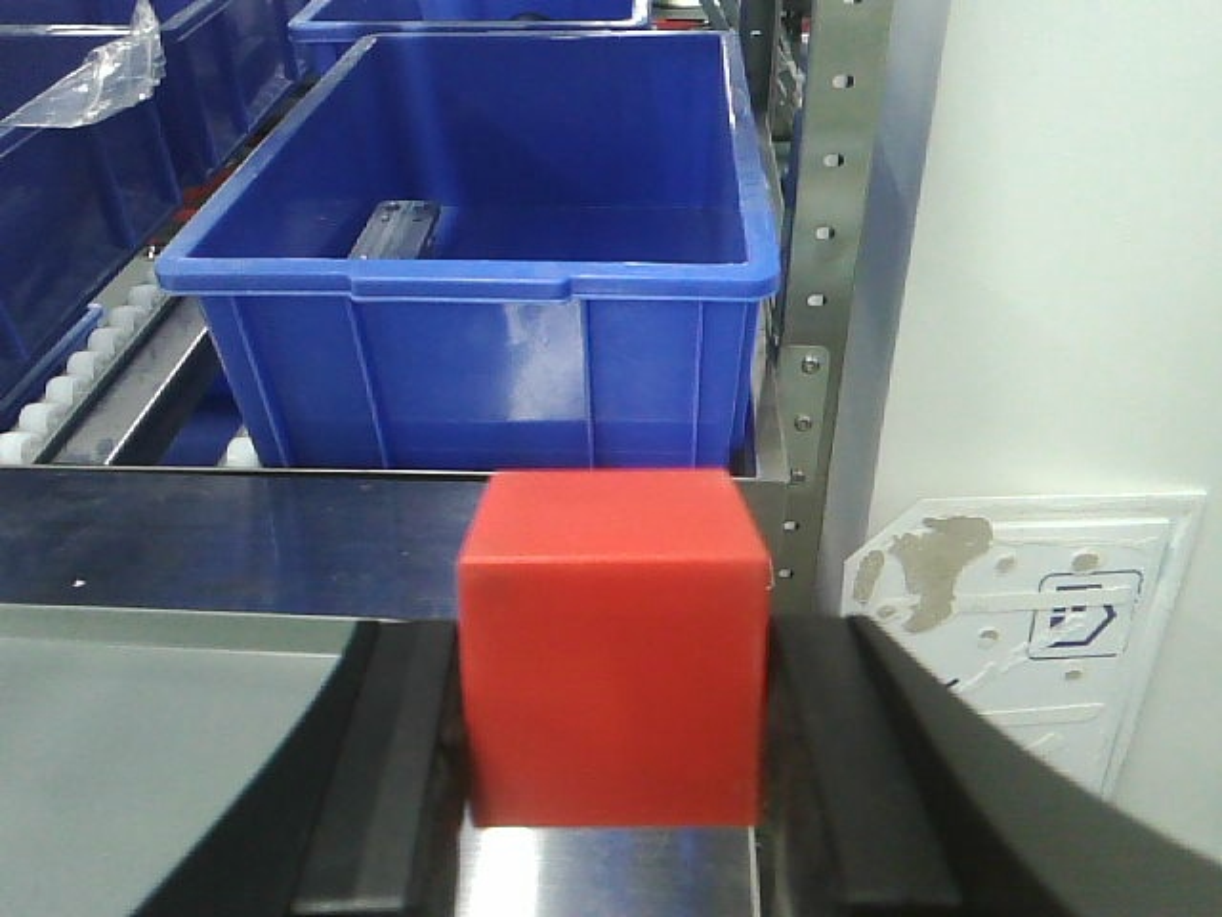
Q1. open gripper how much for the red block (metres)?
A1. 0.034 metres.

Q2. Which one is deeper in the image, the red block or the blue bin @ (569, 323)?
A2. The blue bin.

